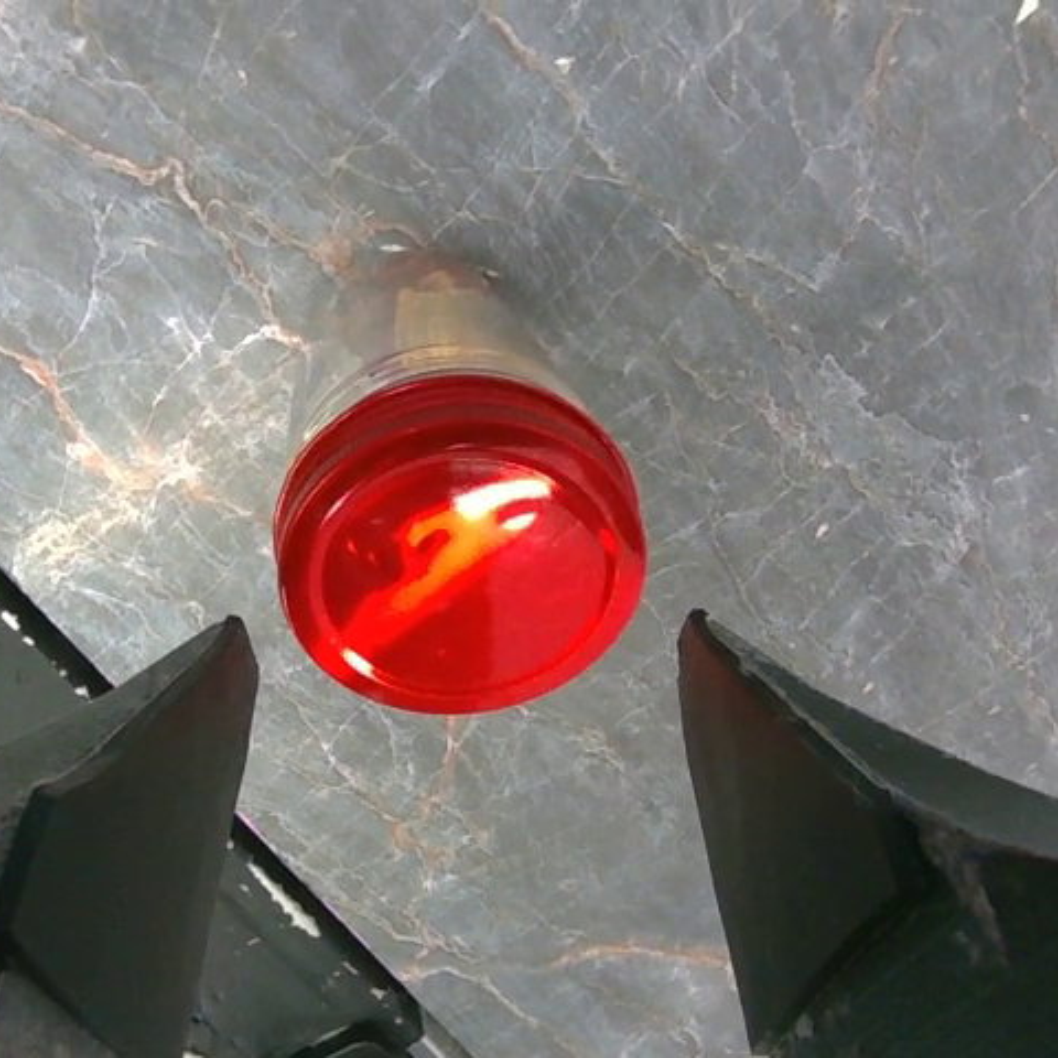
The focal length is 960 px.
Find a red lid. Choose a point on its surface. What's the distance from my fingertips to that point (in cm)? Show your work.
Where the fingertips would meet: pixel (465, 639), depth ≈ 15.0 cm
Red lid: pixel (457, 523), depth ≈ 15.2 cm
Forward = object depth − fingertip depth = 15.2 − 15.0 = 0.2 cm
Right of the fingertips ≈ -0.1 cm
Down from the fingertips ≈ -1.8 cm
Distance = √(forward² + right² + down²) = √(0.2² + (-0.1)² + (-1.8)²) = 1.8 cm
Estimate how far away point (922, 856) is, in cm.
6.9
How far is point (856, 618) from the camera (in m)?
0.336
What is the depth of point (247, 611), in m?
0.301
